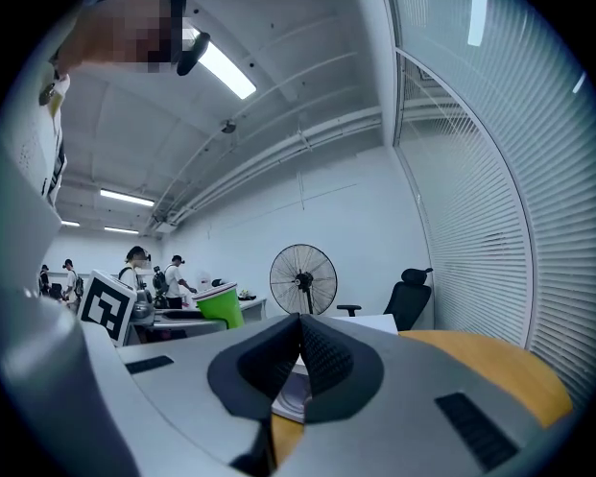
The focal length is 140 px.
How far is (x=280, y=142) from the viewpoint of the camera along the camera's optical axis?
1856 mm

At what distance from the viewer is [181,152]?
2.59 meters

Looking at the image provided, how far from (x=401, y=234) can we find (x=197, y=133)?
165.30 inches

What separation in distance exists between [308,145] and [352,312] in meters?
2.27

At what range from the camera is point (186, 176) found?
325.1cm

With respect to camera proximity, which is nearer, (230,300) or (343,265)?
(230,300)

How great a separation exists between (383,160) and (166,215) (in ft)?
20.25

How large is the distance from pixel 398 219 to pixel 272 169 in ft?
8.01

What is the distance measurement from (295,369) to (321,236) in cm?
191.2

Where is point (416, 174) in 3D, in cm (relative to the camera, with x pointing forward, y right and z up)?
(120.4, 126.0, 68.7)

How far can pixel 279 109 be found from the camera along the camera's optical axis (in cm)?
203.8

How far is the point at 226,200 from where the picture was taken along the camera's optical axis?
3.29 metres

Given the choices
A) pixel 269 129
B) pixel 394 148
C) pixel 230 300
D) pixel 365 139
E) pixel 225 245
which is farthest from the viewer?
pixel 225 245

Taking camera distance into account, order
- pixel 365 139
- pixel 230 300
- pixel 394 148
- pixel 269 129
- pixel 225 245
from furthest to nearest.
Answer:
pixel 225 245 > pixel 269 129 > pixel 365 139 > pixel 394 148 > pixel 230 300

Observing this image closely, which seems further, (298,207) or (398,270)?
(298,207)

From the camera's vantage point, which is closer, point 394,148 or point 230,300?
point 230,300

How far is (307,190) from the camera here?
2.32m

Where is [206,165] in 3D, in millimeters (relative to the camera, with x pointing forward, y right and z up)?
(3072, -2326, 1870)

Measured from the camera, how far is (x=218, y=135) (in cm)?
245.4

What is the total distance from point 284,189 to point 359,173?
130.4 centimetres

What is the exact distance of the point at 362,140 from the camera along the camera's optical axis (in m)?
1.99

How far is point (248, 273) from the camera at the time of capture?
2688 millimetres

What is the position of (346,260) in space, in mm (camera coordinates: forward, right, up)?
(1902, 672, -303)
